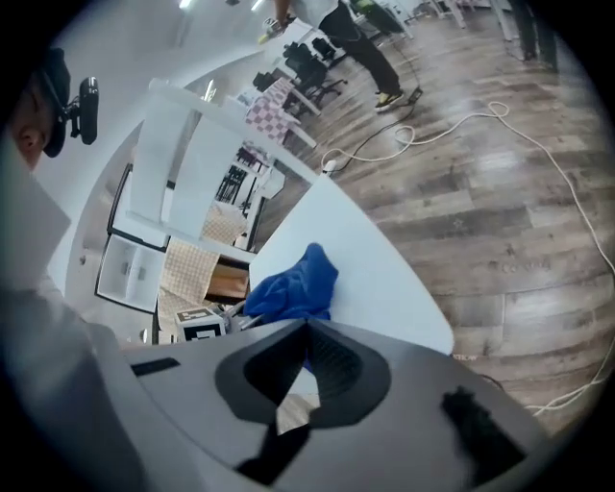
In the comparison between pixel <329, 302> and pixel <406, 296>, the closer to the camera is pixel <406, 296>.
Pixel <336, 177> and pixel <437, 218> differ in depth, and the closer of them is pixel <437, 218>.
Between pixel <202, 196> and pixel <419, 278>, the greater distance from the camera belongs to pixel <419, 278>.
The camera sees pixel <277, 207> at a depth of 160.0 cm.
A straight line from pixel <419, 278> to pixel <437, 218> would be 24.8 cm long.
